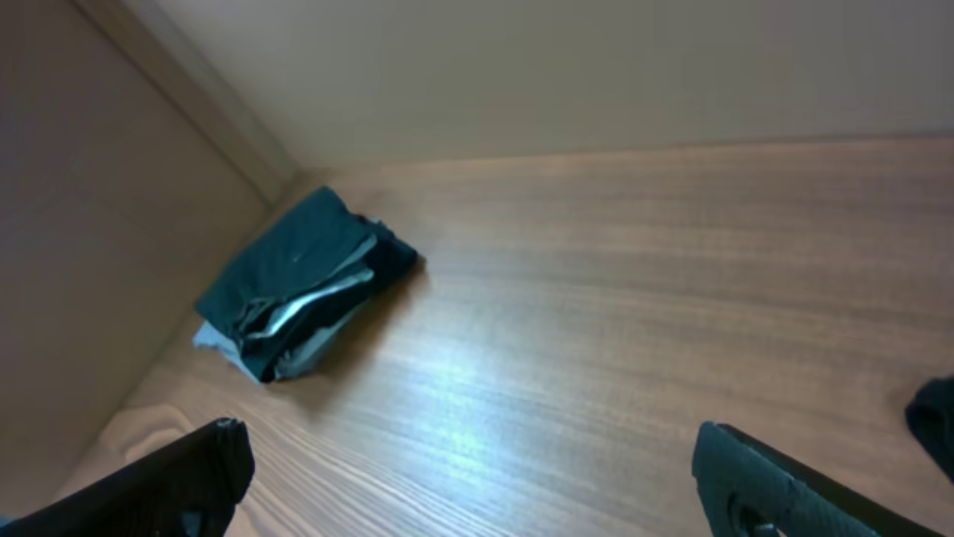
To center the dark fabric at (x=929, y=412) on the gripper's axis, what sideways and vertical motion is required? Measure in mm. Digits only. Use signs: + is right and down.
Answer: +338, +175
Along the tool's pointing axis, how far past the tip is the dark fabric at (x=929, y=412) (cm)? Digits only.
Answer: 21.0
